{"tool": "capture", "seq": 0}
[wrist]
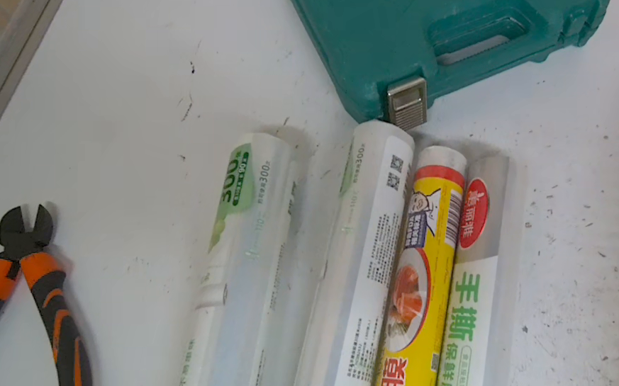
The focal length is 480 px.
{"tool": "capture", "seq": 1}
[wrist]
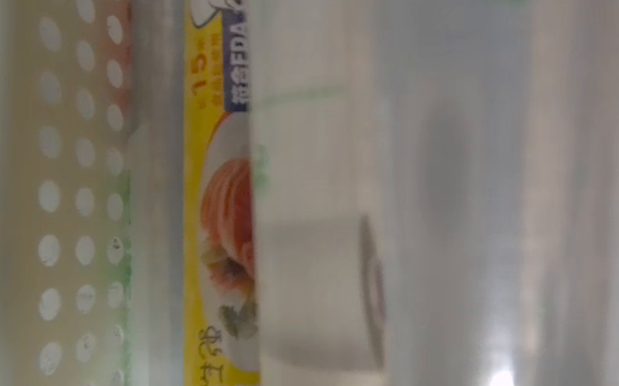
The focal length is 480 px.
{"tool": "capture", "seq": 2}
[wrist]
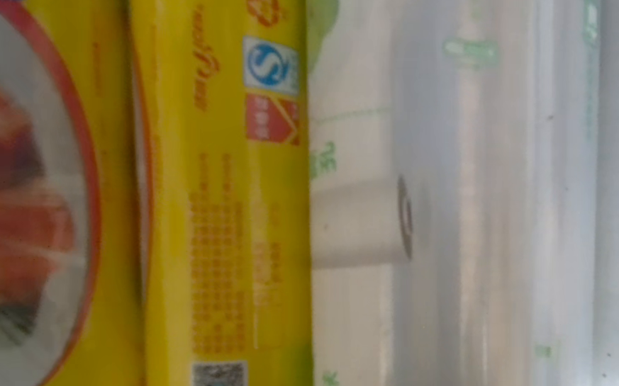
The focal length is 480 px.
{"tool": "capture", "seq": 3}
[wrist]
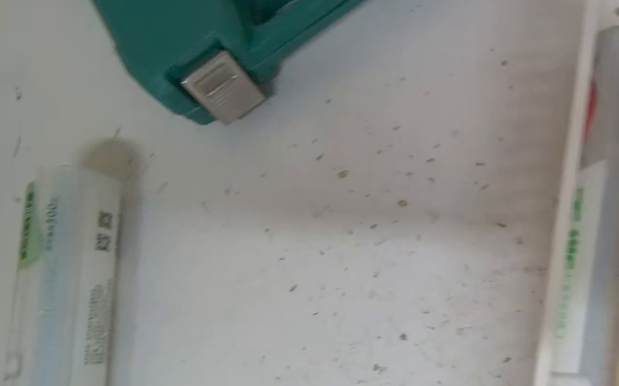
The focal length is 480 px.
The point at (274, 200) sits 33.6 centimeters from the camera.
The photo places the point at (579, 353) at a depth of 20.5 centimeters.
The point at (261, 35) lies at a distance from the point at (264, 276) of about 14.2 centimeters.
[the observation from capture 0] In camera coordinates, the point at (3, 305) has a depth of 37.8 centimeters.
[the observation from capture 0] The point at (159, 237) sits 39.0 centimeters from the camera.
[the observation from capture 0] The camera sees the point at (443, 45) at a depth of 39.8 centimeters.
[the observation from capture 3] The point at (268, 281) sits 32.2 centimeters from the camera.
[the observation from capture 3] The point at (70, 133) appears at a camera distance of 40.5 centimeters.
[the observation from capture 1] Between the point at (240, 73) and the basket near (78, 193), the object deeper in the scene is the basket near (78, 193).
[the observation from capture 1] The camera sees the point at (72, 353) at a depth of 16.4 centimeters.
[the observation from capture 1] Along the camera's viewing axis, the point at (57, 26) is 17.1 centimeters out.
